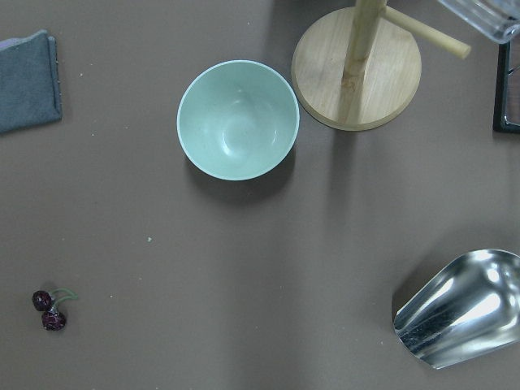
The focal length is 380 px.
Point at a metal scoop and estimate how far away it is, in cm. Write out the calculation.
Pixel: (463, 316)
Edge pixels: (447, 265), (479, 355)
Span in pixels = √((479 - 447)² + (355 - 265)²) = 96 px
True span ≈ 9.6 cm
Distance from the camera = focal length × true span / span in pixels = 380 × 9.6 / 96 = 38.0 cm
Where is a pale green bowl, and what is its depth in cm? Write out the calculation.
Pixel: (239, 113)
Edge pixels: (177, 120), (298, 120)
Span in pixels = 298 - 177 = 121 px
True span ≈ 13.3 cm
Distance from the camera = focal length × true span / span in pixels = 380 × 13.3 / 121 = 41.8 cm
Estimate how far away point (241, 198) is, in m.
0.454
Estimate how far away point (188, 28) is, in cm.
48.6
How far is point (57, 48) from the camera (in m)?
0.508
